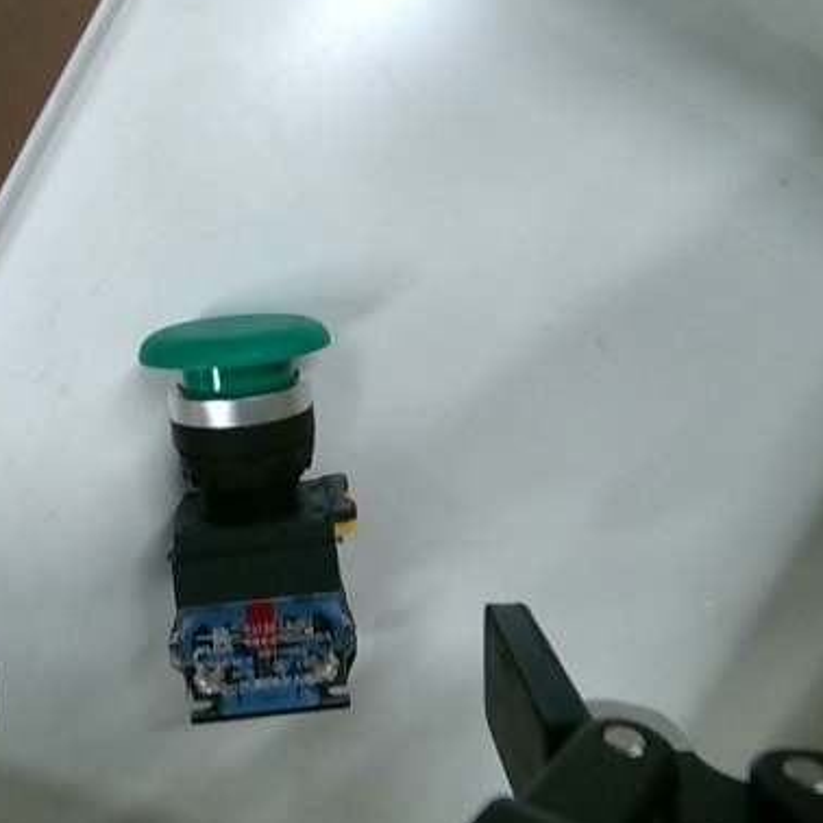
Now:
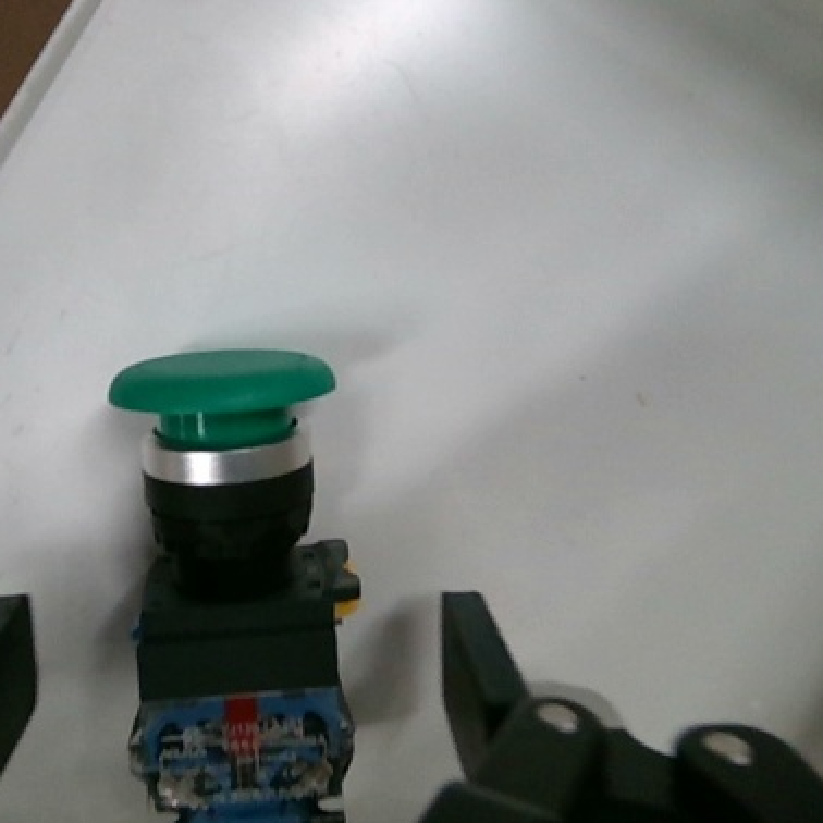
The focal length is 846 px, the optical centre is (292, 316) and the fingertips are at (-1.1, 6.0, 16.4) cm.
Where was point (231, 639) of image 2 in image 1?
[249, 554]
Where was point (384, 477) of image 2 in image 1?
[377, 418]
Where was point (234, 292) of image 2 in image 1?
[242, 264]
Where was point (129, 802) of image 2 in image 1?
[171, 690]
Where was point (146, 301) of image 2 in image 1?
[167, 275]
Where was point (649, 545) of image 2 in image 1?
[614, 473]
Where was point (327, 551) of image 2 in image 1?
[330, 483]
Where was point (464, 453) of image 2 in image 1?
[446, 396]
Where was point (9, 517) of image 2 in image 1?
[59, 463]
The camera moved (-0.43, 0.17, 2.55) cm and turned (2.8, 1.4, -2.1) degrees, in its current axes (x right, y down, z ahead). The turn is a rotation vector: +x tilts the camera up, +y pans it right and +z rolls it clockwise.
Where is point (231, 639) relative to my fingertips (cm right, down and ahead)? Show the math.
Same point in image 1: (249, 554)
Lens distortion: small
Corrected for the turn = (249, 554) rotated by (-2.8, -1.4, 2.1) degrees = (218, 598)
Disparity in y = 598 − 639 = -41 px
Pixels from centre = 598 − 316 = 282 px
Depth = (focal length × move down − pixels from centre × move ahead) / disparity = (846 × 0.17 − 282 × 2.55) / (-41) = (143.82 − 719.1) / (-41) = -575.28 / (-41) = 14.0 cm
Right of the camera = (x − centre x) × depth / focal length = (231 − 292) × 14.0 / 846 = -1.0 cm
Down from the camera = (y − centre y) × depth / focal length = (639 − 316) × 14.0 / 846 = 5.3 cm
From the fingertips = (right, down, depth) − fingertips = (-1.0, 5.3, 14.0) − (-1.1, 6.0, 16.4) = (0.1, -0.7, -2.4) cm
Between the fingers? yes
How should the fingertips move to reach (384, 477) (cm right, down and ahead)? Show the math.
Same point in image 1: (377, 418)
Lens distortion: small
Corrected for the turn = (377, 418) rotated by (-2.8, -1.4, 2.1) degrees = (352, 463)
Disparity in x = 352 − 384 = -32 px
Pixels from centre = 352 − 292 = 60 px
Depth = (focal length × move right − pixels from centre × move ahead) / disparity = (846 × (-0.43) − 60 × 2.55) / (-32) = (-363.78 − 153) / (-32) = -516.78 / (-32) = 16.1 cm
Right of the camera = (x − centre x) × depth / focal length = (384 − 292) × 16.1 / 846 = 1.8 cm
Down from the camera = (y − centre y) × depth / focal length = (477 − 316) × 16.1 / 846 = 3.1 cm
From the fingertips = (right, down, depth) − fingertips = (1.8, 3.1, 16.1) − (-1.1, 6.0, 16.4) = (2.9, -2.9, -0.3) cm
Between the fingers? no
